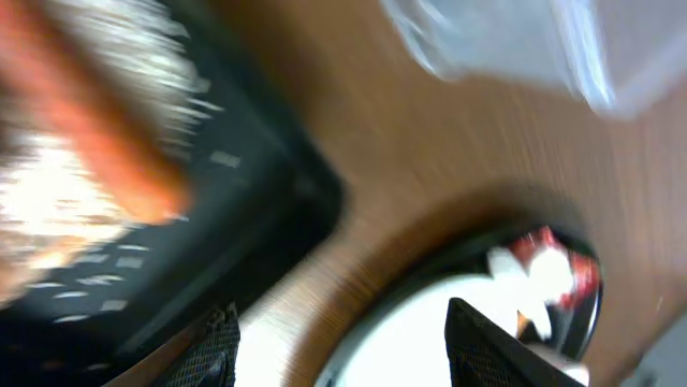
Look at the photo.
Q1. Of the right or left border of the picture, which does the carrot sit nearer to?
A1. Left

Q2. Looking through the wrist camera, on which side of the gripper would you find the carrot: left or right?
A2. Left

